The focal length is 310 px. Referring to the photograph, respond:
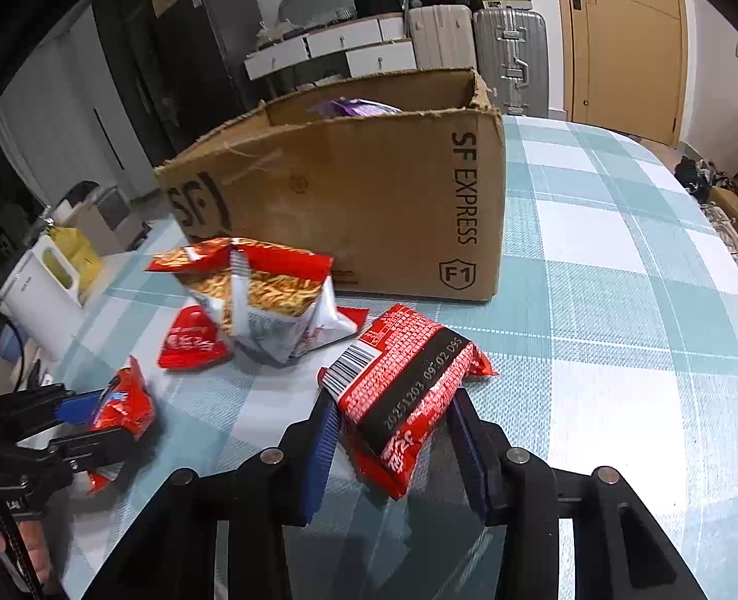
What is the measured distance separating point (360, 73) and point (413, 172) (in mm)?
1670

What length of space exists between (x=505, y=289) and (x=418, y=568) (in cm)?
14.6

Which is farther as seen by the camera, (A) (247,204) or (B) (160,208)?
(B) (160,208)

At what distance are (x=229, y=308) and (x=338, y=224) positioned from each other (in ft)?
0.207

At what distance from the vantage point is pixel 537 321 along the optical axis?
0.477 feet

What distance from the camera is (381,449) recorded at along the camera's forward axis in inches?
3.76

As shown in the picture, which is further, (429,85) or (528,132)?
(528,132)

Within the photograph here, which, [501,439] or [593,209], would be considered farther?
[593,209]

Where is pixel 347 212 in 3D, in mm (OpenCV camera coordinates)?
(-10, -40, 138)

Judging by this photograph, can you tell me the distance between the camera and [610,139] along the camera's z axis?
29.0 centimetres

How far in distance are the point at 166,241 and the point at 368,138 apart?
1.158ft

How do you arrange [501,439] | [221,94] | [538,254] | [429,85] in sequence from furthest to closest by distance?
[221,94] → [429,85] → [538,254] → [501,439]

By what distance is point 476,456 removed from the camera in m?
0.075

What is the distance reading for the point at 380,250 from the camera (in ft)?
0.492

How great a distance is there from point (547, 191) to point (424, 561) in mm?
268

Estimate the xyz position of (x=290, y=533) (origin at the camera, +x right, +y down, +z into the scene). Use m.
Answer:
(-0.036, 0.098, 0.103)

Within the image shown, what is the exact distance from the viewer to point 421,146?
10.4 centimetres

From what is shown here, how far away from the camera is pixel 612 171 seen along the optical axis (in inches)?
9.16

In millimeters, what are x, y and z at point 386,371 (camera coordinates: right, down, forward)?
(6, 26, 112)

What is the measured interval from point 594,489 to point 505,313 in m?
0.109

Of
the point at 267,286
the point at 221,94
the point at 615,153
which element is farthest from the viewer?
the point at 221,94

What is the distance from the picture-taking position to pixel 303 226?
0.153 m

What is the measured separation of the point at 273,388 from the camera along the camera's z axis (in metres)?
0.157
